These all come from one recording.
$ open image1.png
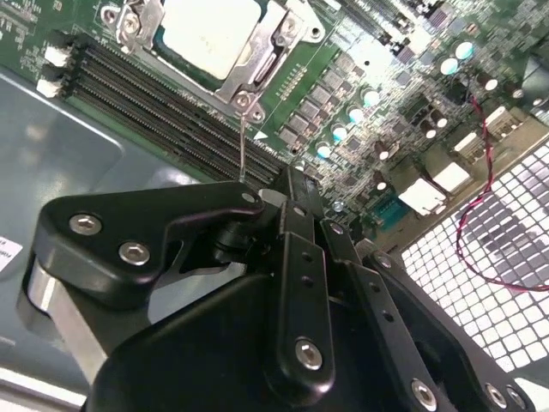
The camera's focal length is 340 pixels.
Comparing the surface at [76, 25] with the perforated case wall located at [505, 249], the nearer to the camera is the perforated case wall located at [505, 249].
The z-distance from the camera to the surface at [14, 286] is 13 cm.
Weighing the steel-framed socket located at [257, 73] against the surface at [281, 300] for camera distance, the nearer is the surface at [281, 300].
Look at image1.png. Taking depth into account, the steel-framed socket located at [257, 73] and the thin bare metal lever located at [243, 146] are 5 cm apart.
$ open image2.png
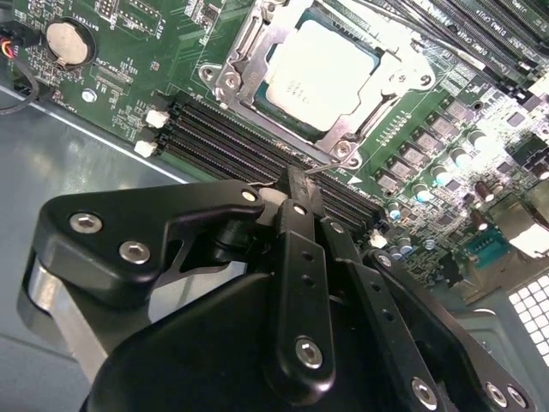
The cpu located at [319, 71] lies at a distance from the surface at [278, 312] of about 13 cm.
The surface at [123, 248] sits 7 cm from the camera.
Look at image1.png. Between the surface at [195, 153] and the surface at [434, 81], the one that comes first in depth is the surface at [434, 81].
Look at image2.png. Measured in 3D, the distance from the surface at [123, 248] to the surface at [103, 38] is 15 cm.
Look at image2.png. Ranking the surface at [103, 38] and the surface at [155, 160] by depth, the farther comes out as the surface at [155, 160].
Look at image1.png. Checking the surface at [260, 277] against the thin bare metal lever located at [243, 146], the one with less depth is the surface at [260, 277].
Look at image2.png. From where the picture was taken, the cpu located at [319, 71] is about 16 cm away.
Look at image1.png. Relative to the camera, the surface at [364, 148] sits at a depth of 22 cm.
